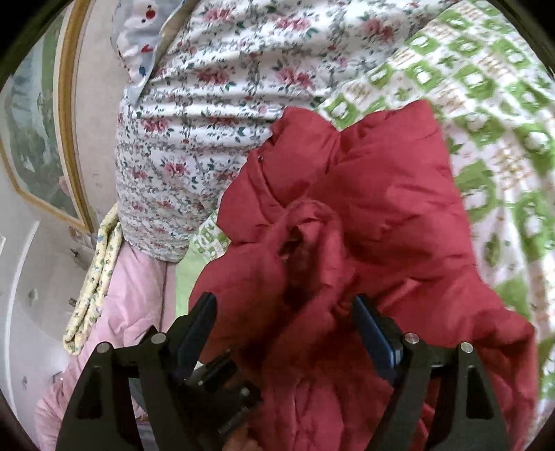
distance from camera to the pink garment located at (x=128, y=305) (millimetres)	579
the surface at (x=267, y=176) z-depth (millimetres)	273
the surface at (x=275, y=128) depth estimate (millimetres)	264
